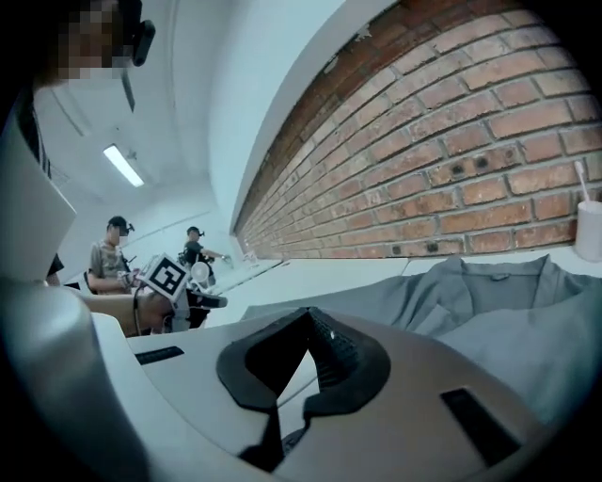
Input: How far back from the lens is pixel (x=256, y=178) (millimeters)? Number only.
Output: 1041
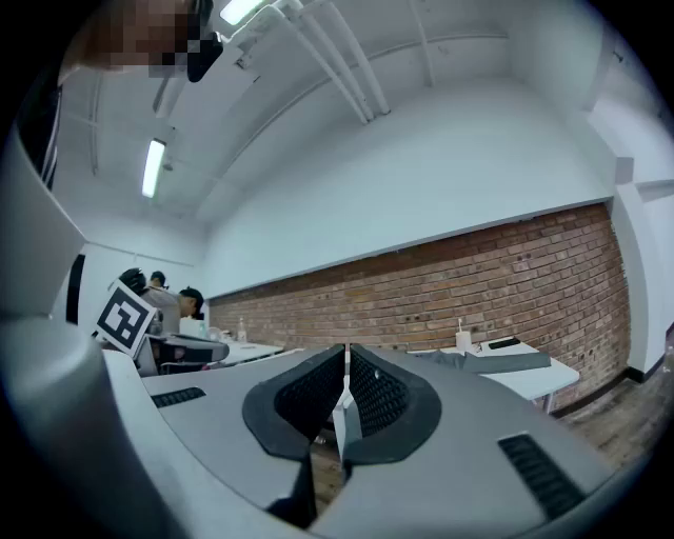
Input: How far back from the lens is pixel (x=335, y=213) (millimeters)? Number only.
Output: 1210
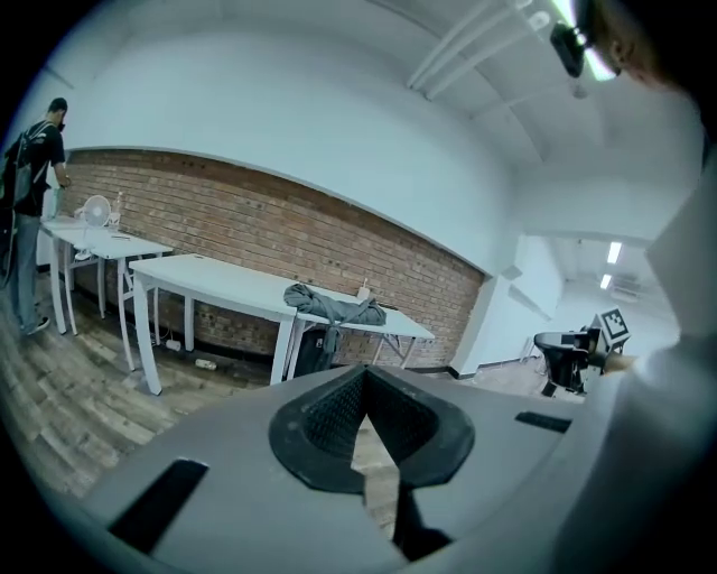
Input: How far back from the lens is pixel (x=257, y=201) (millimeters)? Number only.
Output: 981
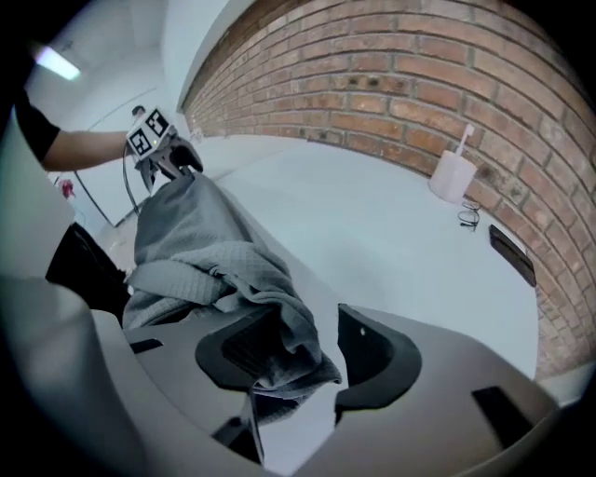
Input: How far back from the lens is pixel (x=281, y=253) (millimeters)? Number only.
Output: 184
